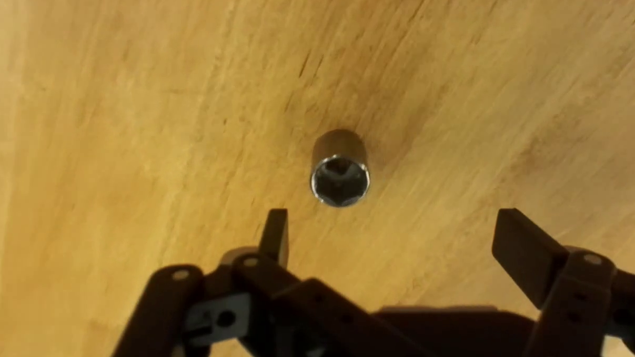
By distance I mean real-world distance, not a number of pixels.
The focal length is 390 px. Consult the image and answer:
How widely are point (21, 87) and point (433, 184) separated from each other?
21.1cm

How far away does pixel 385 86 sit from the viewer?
0.184 meters

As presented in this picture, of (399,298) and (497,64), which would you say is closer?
(497,64)

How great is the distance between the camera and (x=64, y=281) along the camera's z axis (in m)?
0.251

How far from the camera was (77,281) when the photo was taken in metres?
0.251

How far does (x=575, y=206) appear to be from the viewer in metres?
0.213

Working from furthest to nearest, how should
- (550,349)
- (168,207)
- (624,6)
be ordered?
(168,207), (624,6), (550,349)

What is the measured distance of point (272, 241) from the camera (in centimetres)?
12.9

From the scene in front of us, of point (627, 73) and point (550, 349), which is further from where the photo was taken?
point (627, 73)

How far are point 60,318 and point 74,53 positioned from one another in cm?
18.8

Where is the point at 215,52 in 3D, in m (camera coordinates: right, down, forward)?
(-0.047, -0.058, 0.178)

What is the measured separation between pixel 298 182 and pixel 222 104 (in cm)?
5.6

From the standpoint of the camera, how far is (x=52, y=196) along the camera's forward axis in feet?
0.717

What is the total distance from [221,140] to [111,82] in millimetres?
57

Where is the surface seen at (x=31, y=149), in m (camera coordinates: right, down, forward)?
(-0.149, -0.015, 0.205)

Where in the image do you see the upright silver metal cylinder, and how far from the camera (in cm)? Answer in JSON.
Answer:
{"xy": [340, 165], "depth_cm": 19.3}

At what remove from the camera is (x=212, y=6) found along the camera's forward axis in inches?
6.65

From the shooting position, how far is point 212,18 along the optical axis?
171mm
